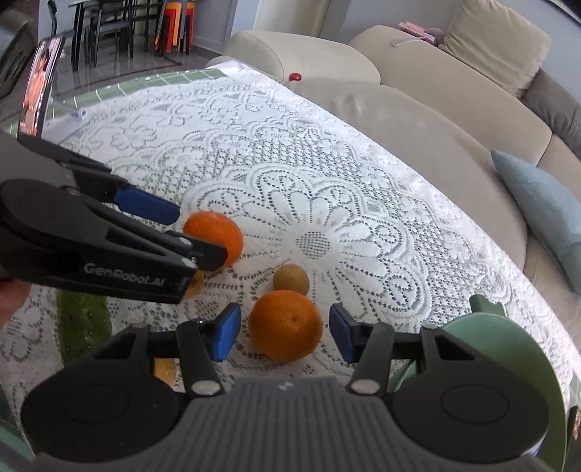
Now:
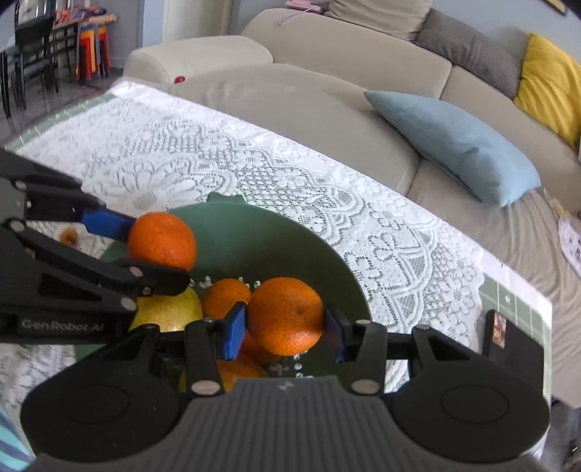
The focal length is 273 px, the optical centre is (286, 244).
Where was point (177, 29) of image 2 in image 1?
[268, 22]
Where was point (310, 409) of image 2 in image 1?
on the gripper
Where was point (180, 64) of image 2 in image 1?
[296, 60]
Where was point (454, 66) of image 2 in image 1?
[554, 135]
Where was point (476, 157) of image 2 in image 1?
out of view
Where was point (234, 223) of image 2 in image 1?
[490, 338]
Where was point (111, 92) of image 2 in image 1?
[217, 68]
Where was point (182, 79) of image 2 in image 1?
[299, 77]
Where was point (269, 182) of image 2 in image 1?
[442, 250]
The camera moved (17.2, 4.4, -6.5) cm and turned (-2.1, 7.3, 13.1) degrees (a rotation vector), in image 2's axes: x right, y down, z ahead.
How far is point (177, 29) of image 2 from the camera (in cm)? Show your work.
Match in image 1: (268, 22)
Lens distortion: too large to triangulate
Depth by eye ≈ 177.4 cm
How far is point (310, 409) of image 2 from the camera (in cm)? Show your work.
Match in image 1: it moves with the camera, so can't triangulate
Depth by eye ≈ 4.7 cm
